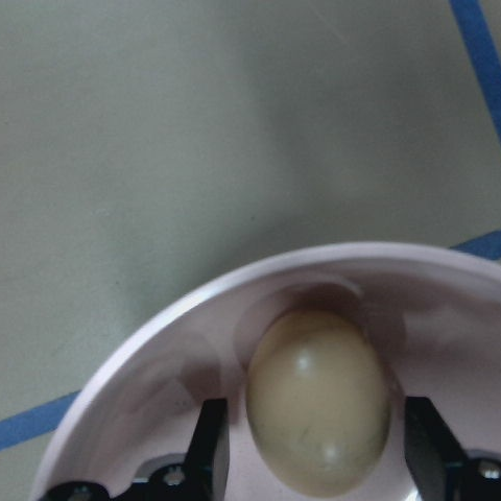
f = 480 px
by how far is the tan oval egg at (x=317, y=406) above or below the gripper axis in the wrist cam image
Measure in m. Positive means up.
0.016
